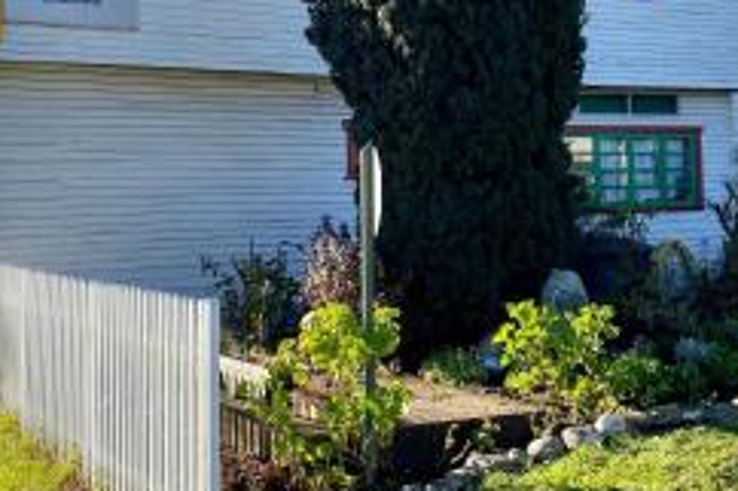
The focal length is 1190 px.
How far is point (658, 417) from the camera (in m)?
7.54
